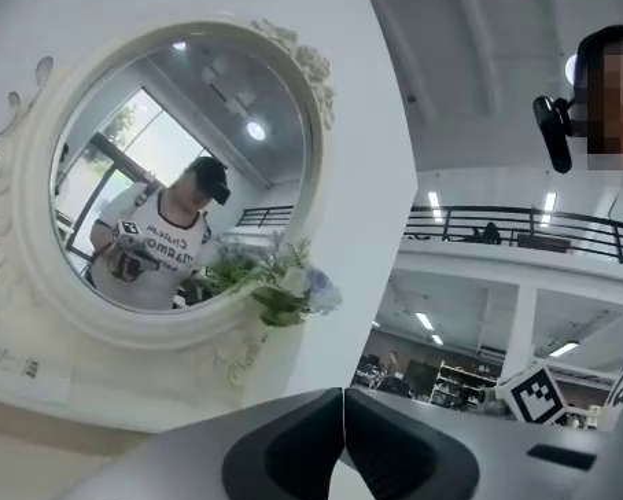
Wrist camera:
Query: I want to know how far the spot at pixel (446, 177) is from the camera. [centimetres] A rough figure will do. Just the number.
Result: 410
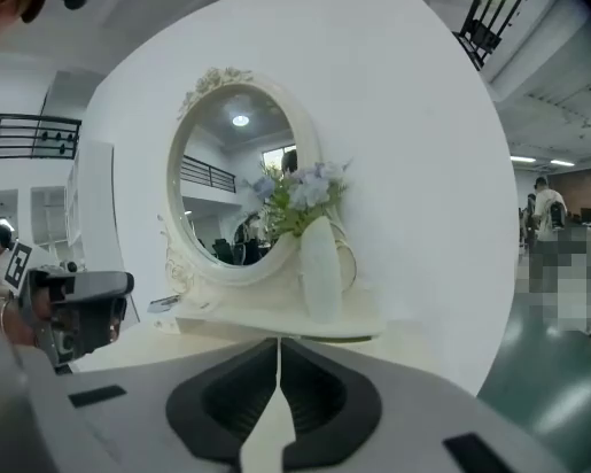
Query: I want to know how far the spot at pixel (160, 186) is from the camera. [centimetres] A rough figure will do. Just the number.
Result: 51
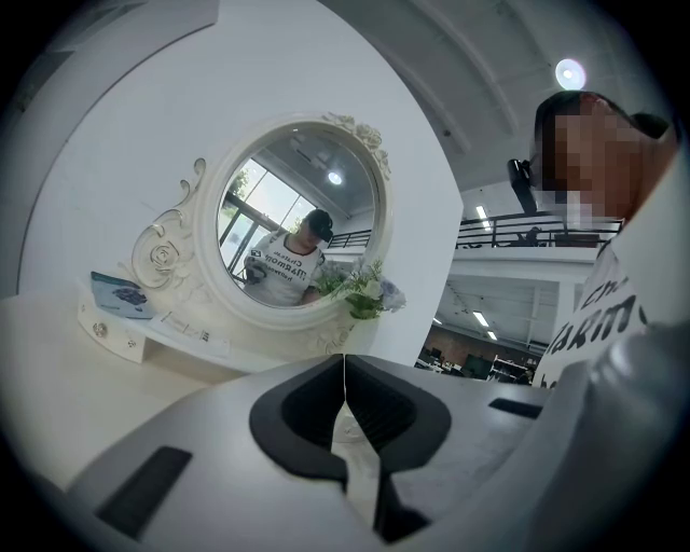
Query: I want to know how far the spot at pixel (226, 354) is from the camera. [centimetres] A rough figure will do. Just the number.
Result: 25
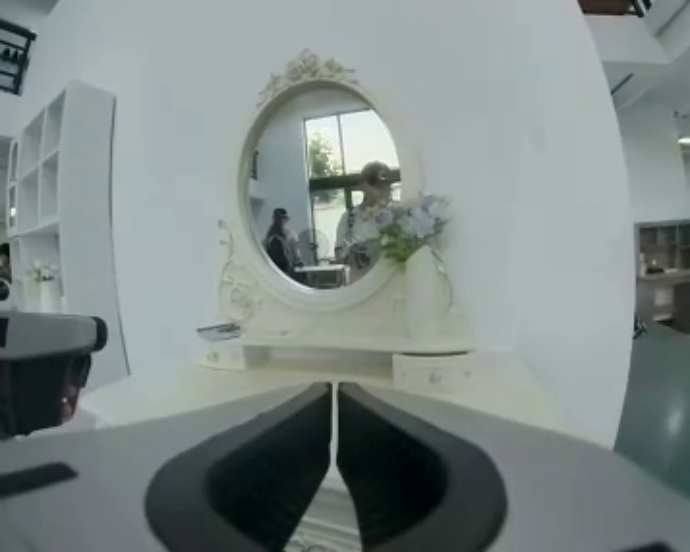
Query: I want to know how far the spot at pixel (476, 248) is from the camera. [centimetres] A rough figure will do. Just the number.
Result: 66
